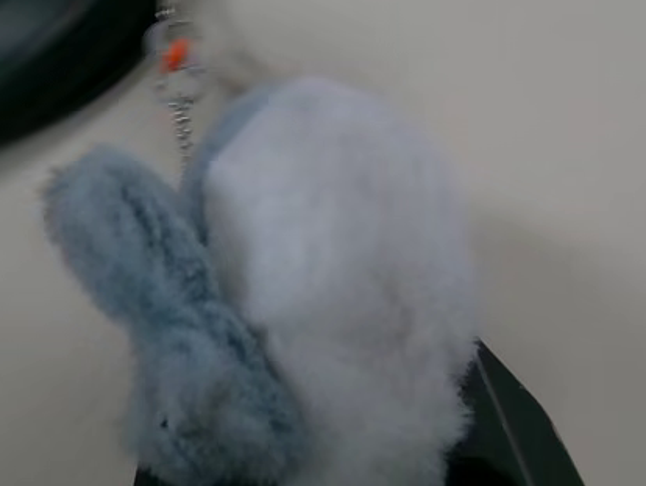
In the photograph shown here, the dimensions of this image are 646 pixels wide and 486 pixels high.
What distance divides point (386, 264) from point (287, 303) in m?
0.011

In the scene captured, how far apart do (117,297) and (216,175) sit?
0.016 metres

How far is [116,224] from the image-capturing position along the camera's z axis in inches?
2.25

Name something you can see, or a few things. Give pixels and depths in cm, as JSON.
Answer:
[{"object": "fluffy grey-blue tag", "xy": [284, 328], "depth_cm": 6.0}]

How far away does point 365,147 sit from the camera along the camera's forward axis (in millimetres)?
68

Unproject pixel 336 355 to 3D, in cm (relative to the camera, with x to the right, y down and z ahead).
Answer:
(0.1, 1.1, 6.0)

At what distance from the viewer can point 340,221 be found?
0.063m

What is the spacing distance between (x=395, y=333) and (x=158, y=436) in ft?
0.083

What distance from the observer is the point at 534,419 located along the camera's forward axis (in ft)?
0.217

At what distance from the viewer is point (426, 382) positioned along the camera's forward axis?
64mm

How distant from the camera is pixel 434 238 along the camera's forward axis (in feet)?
0.226

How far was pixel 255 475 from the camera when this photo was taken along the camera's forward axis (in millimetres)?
59

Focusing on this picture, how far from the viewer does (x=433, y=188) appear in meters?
0.073

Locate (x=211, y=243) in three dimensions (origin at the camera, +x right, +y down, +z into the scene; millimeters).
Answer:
(-11, 0, 62)
